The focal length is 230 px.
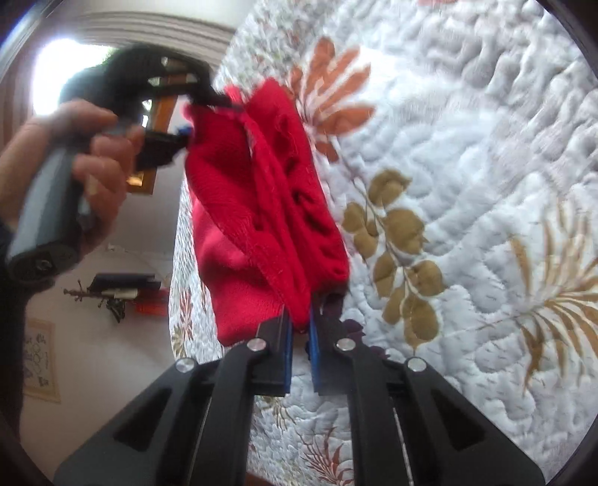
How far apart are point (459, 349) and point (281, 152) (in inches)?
7.38

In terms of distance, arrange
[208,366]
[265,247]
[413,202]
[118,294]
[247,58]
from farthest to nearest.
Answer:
[118,294] → [247,58] → [265,247] → [413,202] → [208,366]

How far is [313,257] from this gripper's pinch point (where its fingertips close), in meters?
0.036

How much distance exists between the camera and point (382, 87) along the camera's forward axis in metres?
0.119

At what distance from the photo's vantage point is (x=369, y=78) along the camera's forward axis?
12.7cm

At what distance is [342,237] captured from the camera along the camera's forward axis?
0.151 metres

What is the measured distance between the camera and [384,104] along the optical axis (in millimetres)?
118

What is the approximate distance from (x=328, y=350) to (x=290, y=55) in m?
0.278

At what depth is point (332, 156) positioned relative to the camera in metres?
0.159

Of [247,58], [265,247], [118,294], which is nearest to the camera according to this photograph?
[265,247]

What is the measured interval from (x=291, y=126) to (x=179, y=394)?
0.655 ft

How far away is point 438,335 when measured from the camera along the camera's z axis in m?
0.090

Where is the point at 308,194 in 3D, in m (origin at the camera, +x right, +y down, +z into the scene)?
(0.005, -0.036, 0.162)

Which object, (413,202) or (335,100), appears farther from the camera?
(335,100)

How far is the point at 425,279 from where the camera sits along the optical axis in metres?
0.099

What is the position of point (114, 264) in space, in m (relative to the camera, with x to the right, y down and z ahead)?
(-2.214, 0.221, 2.043)

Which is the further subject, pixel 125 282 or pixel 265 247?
pixel 125 282

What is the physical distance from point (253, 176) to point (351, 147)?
0.077 metres

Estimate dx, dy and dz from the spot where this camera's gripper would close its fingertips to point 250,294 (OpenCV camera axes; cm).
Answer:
(-4.4, 0.5, 6.0)

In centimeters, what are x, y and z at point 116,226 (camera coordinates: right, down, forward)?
(-209.6, -22.0, 197.3)

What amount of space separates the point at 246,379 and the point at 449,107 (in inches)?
6.01

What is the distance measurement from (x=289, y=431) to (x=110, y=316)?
8.566 feet

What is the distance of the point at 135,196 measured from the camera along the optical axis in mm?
1894

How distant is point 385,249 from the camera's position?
0.396 ft

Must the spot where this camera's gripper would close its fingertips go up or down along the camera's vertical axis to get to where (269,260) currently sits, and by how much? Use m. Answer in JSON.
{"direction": "up", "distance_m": 0.028}

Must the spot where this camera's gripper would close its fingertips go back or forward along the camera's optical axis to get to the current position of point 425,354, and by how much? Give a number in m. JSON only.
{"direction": "back", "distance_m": 0.035}
